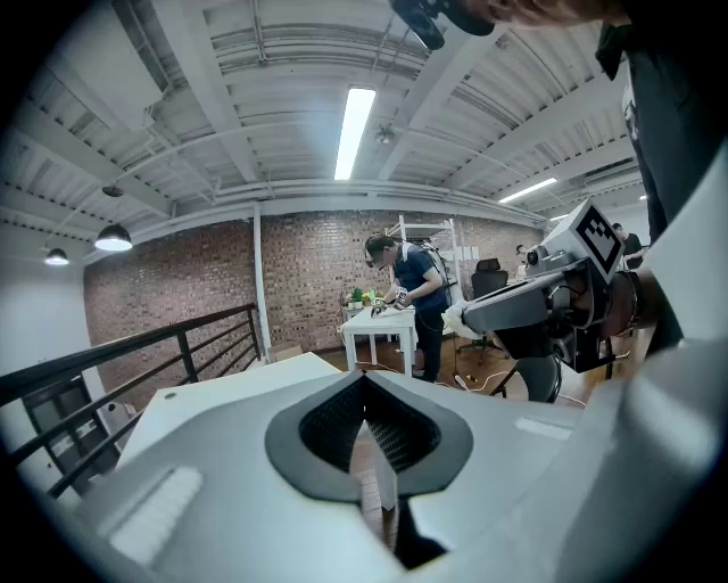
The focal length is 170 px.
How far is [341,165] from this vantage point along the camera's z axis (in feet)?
5.464

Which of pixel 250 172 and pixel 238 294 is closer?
pixel 250 172

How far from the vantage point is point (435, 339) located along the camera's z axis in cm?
122.5

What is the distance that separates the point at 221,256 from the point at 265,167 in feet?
5.222

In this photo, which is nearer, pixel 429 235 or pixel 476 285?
pixel 476 285

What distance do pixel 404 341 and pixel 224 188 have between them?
3.507m

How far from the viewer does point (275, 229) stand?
2578 mm

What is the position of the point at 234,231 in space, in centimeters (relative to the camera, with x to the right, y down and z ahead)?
(-217.9, -93.3, 239.5)

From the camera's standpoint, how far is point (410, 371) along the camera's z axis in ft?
4.367

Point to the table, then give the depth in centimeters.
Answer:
(226, 393), 48.7 centimeters

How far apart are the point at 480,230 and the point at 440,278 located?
3895 mm

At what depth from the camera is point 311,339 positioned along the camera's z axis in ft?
8.925

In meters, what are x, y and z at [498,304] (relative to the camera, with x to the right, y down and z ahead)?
(0.107, 0.014, 0.119)

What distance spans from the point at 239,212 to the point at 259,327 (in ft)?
6.415

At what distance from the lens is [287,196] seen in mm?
2590

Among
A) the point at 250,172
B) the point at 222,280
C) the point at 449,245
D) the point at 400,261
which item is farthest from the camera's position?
the point at 449,245

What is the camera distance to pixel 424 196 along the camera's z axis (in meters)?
3.016

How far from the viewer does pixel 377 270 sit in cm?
301.7
